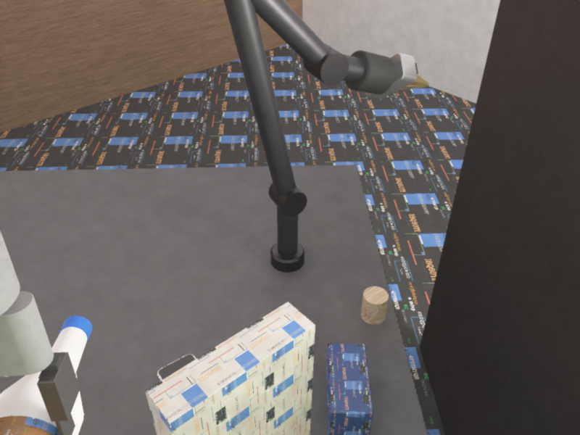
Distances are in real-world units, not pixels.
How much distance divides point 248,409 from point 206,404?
0.081 m

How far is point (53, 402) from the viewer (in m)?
0.407

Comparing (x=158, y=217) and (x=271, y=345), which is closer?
(x=271, y=345)

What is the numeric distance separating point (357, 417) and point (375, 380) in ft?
0.439

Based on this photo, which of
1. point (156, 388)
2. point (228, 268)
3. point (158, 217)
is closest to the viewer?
point (156, 388)

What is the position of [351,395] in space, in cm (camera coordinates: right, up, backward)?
(9.5, -27.4, -81.9)

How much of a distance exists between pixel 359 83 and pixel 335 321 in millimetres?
451

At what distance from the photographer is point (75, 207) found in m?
1.328

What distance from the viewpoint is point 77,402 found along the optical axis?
1.572 ft

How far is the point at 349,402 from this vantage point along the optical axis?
0.809 meters

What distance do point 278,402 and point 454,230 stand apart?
3.477 feet

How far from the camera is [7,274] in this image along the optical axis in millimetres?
367

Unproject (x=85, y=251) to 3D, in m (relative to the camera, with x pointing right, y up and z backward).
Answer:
(-0.461, -0.076, -1.197)

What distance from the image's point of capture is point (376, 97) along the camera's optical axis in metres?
1.037

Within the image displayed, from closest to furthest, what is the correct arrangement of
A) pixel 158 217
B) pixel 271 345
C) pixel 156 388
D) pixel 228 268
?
1. pixel 156 388
2. pixel 271 345
3. pixel 228 268
4. pixel 158 217

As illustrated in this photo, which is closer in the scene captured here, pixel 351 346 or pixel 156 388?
pixel 156 388

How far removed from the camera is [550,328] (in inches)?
41.53

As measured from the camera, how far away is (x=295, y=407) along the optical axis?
72.6 centimetres

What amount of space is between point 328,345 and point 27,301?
0.596 meters

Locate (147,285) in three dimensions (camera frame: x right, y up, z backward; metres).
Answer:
(-0.298, -0.142, -1.111)

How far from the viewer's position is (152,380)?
36.36 inches

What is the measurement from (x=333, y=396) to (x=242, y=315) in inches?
11.48
